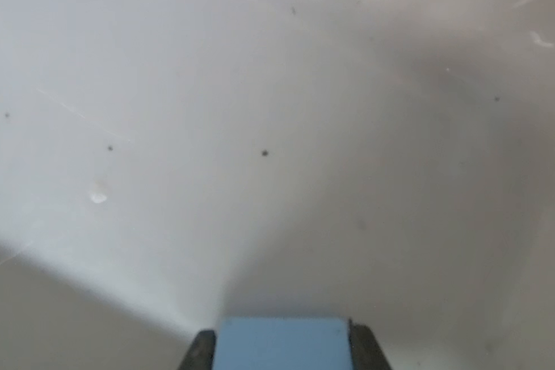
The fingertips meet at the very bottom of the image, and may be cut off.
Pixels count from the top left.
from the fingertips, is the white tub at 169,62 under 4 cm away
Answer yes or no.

No.

